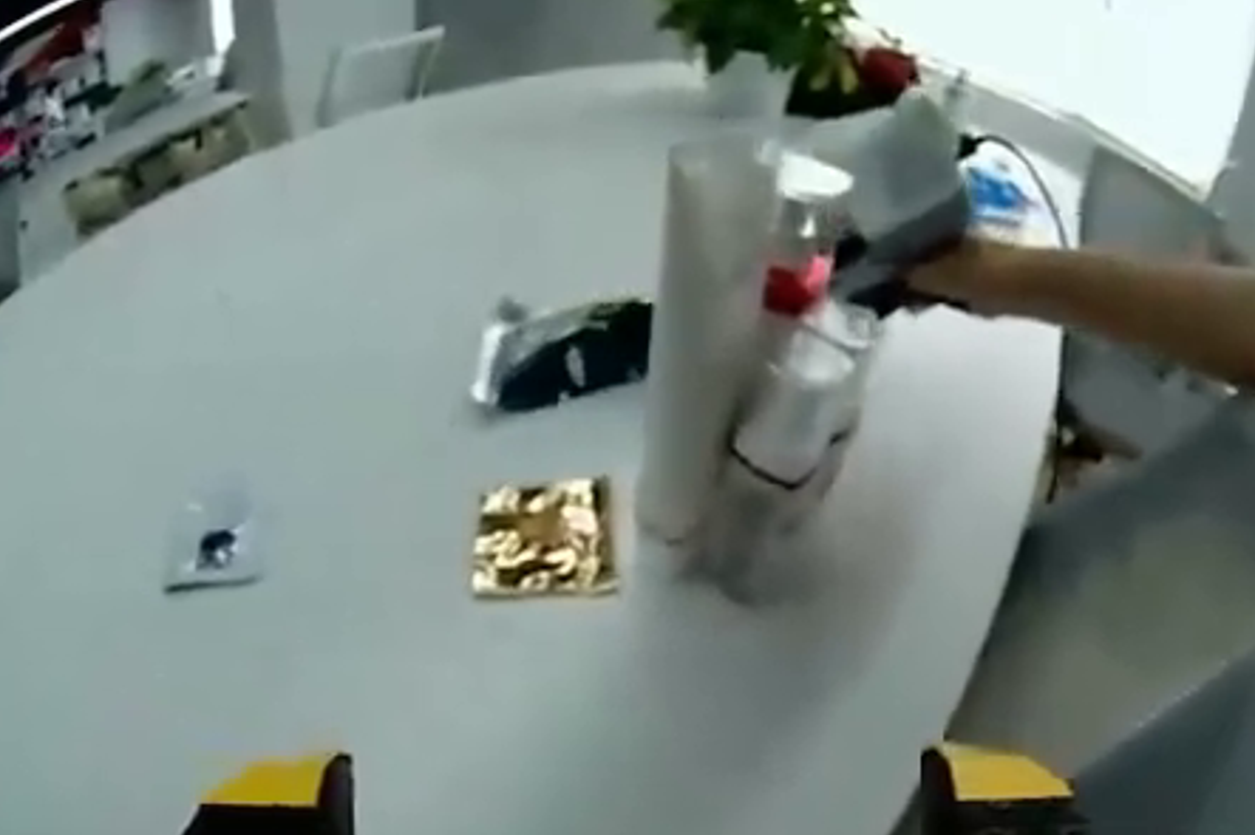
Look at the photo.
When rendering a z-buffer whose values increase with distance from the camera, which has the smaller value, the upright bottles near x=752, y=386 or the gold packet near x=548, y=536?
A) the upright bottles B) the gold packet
A

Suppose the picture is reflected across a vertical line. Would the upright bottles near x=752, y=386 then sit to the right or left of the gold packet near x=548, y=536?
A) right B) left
B

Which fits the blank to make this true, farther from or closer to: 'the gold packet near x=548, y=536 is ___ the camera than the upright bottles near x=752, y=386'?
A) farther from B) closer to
A

